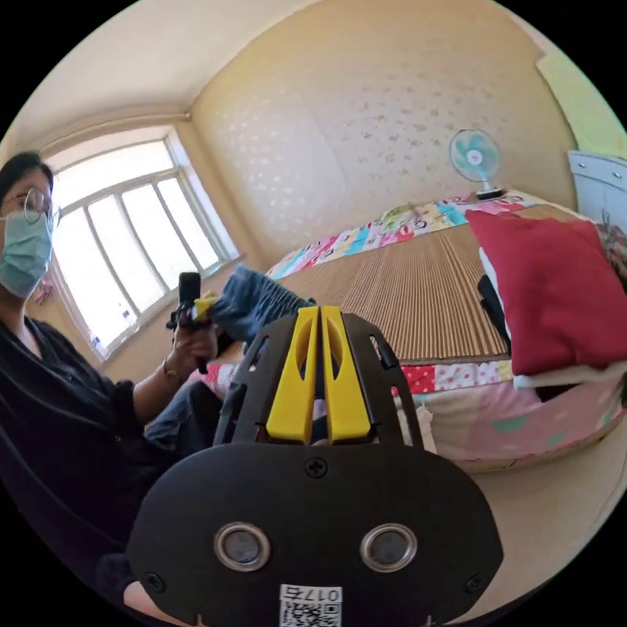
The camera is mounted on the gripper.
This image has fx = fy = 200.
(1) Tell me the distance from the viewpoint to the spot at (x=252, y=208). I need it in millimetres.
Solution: 2086
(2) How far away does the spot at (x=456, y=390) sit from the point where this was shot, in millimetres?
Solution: 264
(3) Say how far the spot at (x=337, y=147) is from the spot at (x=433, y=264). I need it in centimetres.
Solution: 149.5
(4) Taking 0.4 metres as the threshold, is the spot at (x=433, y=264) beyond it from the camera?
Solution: yes
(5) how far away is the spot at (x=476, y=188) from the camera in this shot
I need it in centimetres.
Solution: 107.8
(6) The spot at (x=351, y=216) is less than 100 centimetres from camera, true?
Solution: no
